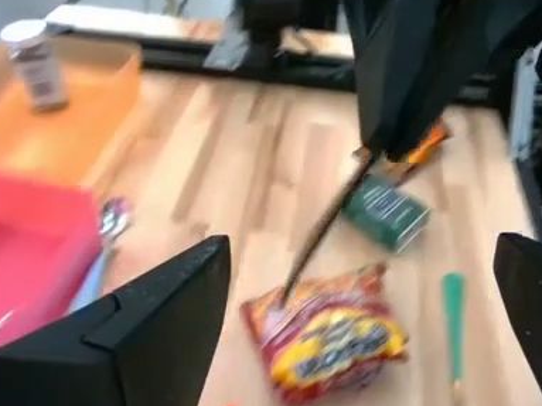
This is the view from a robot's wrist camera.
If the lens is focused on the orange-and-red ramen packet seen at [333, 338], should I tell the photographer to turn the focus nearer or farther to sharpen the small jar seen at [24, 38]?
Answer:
Farther.
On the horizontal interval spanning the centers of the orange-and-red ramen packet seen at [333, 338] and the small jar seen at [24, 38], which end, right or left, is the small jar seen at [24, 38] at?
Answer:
Left.
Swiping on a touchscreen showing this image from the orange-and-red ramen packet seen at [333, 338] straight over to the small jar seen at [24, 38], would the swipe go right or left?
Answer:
Left.
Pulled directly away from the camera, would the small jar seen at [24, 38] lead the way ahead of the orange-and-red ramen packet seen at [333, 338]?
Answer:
Yes.
